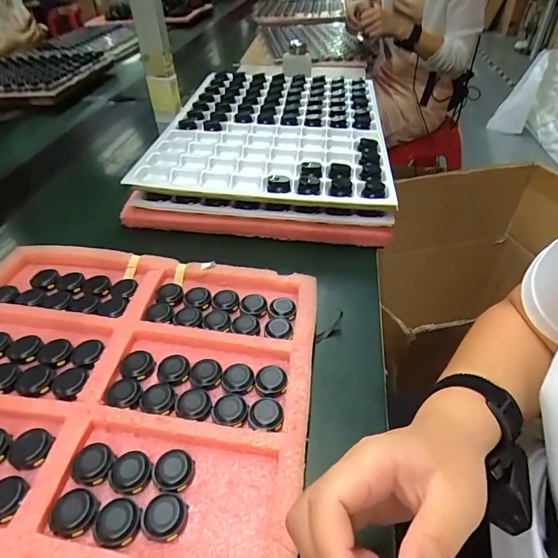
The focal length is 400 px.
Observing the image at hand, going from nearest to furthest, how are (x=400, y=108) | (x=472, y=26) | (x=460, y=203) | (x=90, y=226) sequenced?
(x=90, y=226)
(x=460, y=203)
(x=472, y=26)
(x=400, y=108)

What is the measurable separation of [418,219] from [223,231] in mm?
558

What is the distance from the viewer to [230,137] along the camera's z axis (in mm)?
633

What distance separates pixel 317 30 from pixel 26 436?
58.93 inches

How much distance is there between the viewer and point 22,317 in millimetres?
413

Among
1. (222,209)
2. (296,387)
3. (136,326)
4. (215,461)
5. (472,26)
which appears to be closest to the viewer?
(215,461)

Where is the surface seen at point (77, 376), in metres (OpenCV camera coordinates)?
(-0.184, 0.089, 0.364)

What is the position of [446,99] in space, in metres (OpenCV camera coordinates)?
(0.545, -0.581, 1.292)

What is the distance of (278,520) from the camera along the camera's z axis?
277mm

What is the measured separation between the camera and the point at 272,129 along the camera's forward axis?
663 millimetres

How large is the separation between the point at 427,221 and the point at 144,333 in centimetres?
75.7

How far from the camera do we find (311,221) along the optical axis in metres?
0.528

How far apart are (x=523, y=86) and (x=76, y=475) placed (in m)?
2.645

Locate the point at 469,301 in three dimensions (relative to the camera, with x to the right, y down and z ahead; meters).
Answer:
(0.536, 0.063, 1.118)

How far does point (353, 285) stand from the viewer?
1.689 ft

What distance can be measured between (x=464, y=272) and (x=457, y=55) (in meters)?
0.595

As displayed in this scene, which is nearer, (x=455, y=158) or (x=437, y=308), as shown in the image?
(x=437, y=308)

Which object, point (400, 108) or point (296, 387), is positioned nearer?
point (296, 387)

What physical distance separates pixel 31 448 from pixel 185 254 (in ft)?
1.049

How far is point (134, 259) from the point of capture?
47.5 centimetres

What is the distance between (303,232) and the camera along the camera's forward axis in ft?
1.763

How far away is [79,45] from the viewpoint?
1.461 meters

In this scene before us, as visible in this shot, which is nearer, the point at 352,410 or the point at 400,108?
the point at 352,410
